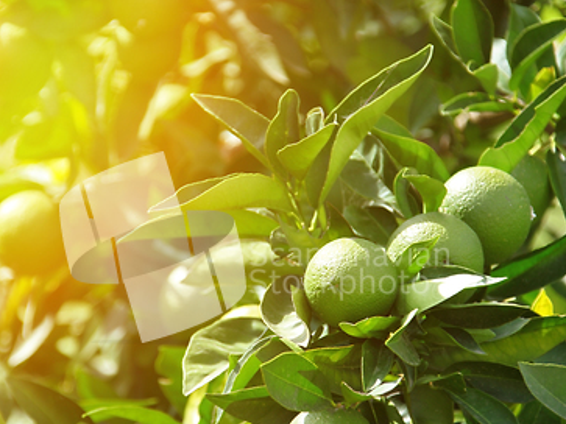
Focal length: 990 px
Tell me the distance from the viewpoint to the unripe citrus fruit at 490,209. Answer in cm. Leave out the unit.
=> 60
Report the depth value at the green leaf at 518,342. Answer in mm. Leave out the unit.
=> 587
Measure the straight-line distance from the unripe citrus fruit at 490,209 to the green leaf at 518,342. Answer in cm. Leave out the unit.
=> 8
